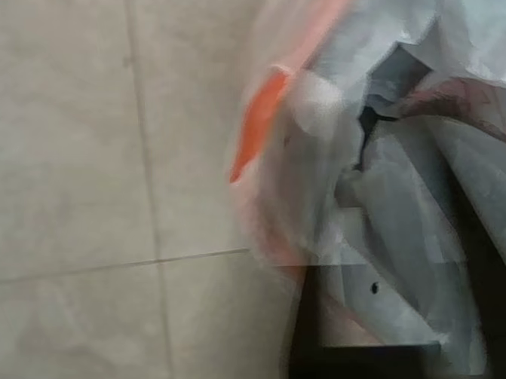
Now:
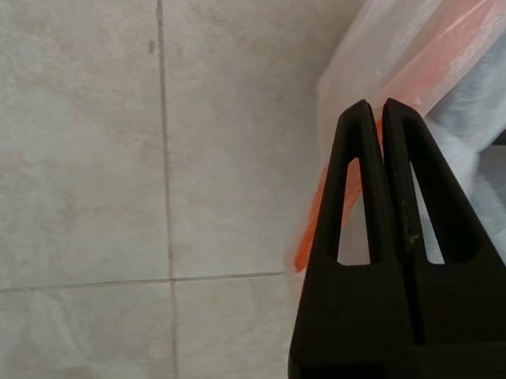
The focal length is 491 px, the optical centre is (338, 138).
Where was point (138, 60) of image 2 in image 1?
[117, 74]
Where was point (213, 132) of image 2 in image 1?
[185, 131]
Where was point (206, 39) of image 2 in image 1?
[173, 52]
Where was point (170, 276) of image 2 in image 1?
[157, 258]
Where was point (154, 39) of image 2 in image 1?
[128, 55]
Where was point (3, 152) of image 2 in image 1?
[6, 160]
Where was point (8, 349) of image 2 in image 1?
[19, 334]
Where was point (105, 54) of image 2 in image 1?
[88, 71]
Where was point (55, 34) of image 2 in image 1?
[46, 57]
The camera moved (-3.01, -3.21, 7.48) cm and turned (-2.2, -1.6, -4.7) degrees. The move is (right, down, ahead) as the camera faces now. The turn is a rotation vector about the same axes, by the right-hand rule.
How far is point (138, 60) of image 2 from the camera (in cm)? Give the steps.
Same point in image 1: (117, 74)
Lens distortion: small
Without the rotation = (117, 74) rotated by (2.2, 1.6, 4.7) degrees = (139, 38)
Shift in y = 38 − 60 = -22 px
Pixels from centre = 38 − 138 = -100 px
Depth = (focal length × move down − pixels from centre × move ahead) / shift = (491 × (-3.21) − (-100) × 7.48) / (-22) = (-1576.11 − (-748)) / (-22) = -828.11 / (-22) = 37.6 cm
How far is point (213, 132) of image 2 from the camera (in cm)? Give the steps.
Same point in image 1: (185, 131)
Lens distortion: small
Without the rotation = (185, 131) rotated by (2.2, 1.6, 4.7) degrees = (201, 100)
Shift in y = 100 − 132 = -32 px
Pixels from centre = 100 − 138 = -38 px
Depth = (focal length × move down − pixels from centre × move ahead) / shift = (491 × (-3.21) − (-38) × 7.48) / (-32) = (-1576.11 − (-284.24)) / (-32) = -1291.87 / (-32) = 40.4 cm
